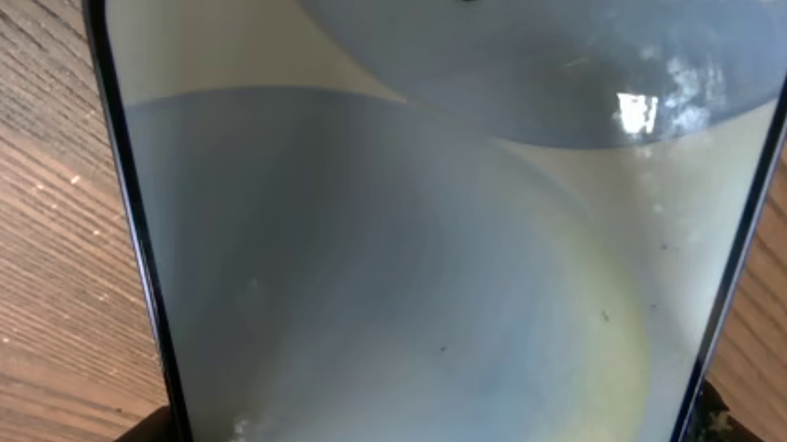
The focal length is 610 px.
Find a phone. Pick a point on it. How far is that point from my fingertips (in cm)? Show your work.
Where the fingertips would meet: at (402, 441), depth ≈ 9.5 cm
Phone: at (450, 111), depth ≈ 6.6 cm
Forward = object depth - fingertip depth = 6.6 - 9.5 = -2.9 cm
Right of the fingertips ≈ 0.6 cm
Down from the fingertips ≈ -4.6 cm
Distance = √(forward² + right² + down²) = √((-2.9)² + 0.6² + (-4.6)²) = 5.5 cm
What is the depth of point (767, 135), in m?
0.067
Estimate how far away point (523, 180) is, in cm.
7.0
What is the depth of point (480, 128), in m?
0.067
